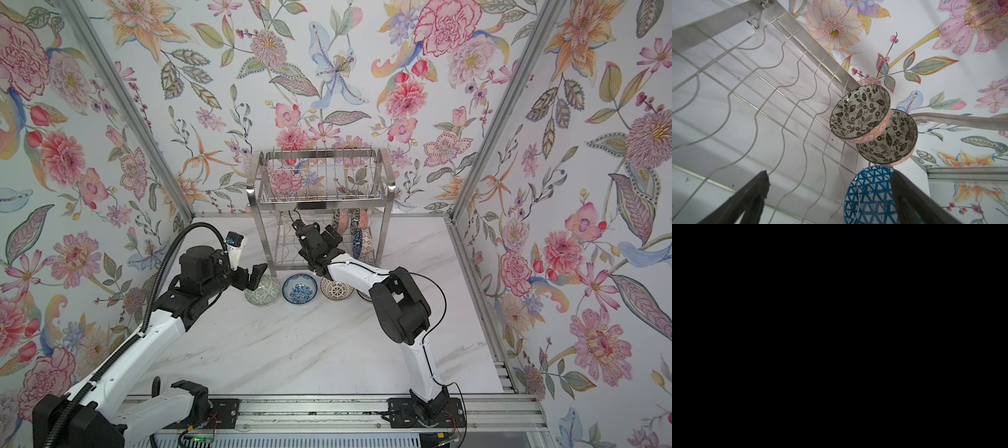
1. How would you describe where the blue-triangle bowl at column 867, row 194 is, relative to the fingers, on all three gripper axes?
0.068 m right, then 0.132 m down, then 0.065 m forward
